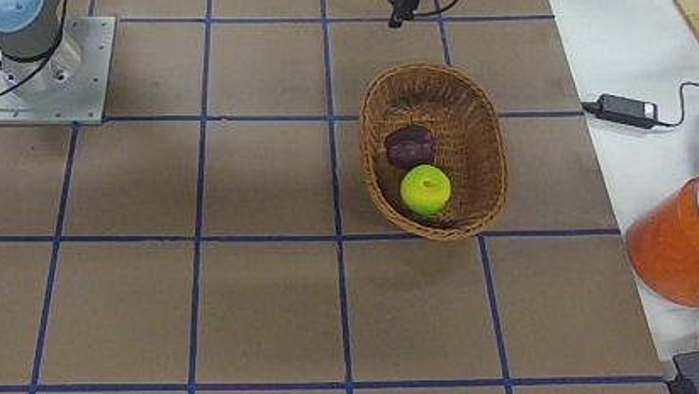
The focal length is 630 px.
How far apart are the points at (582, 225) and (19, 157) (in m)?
1.001
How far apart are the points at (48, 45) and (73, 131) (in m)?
0.165
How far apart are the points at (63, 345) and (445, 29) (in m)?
0.930
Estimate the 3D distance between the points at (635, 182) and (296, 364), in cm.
75.1
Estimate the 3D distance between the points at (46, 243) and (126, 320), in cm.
19.6
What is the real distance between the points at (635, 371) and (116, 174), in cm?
89.8
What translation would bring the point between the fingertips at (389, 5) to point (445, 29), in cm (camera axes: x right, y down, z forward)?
15.7, 0.1, 21.2
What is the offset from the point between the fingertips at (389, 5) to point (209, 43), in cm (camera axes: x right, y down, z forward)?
-32.5, 3.1, 19.7
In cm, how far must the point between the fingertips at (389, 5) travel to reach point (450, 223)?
38.4
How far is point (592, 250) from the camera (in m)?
1.049
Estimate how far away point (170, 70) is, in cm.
123.8
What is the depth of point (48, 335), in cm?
98.4
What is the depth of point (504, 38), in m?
1.271
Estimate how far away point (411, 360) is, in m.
0.962
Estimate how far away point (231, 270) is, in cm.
103.7
